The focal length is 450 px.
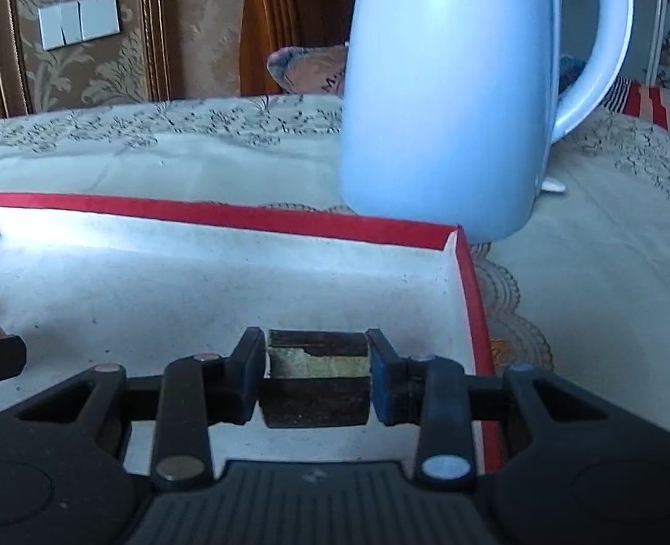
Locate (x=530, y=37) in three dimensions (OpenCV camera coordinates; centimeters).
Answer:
(11.6, -13.2, 22.0)

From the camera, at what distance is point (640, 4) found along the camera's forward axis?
218.8 cm

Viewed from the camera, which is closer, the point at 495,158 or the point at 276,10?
the point at 495,158

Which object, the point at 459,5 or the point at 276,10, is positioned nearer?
the point at 459,5

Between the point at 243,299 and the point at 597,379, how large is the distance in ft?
0.59

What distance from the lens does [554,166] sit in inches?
14.73

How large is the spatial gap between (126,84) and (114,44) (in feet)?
0.33

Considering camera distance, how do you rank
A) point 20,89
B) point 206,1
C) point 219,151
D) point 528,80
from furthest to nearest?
point 206,1 > point 20,89 > point 219,151 > point 528,80

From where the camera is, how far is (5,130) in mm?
447

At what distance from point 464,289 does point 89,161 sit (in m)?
0.34

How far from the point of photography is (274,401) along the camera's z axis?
0.406 ft

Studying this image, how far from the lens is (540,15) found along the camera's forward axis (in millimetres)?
214

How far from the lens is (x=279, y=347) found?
12.2cm

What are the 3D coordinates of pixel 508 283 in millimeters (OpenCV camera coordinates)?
(99, 8, 247)

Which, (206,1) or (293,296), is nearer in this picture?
(293,296)

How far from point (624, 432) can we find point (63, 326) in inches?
9.23

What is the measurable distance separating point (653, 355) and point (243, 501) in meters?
0.23

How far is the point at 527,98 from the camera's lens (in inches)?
9.51

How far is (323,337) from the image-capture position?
0.420 feet

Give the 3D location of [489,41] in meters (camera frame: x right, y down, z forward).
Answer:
(0.088, -0.126, 0.219)

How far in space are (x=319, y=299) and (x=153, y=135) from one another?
0.934 ft

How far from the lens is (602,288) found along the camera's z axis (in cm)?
24.2

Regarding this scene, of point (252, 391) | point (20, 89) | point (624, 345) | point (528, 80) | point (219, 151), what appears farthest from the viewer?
point (20, 89)
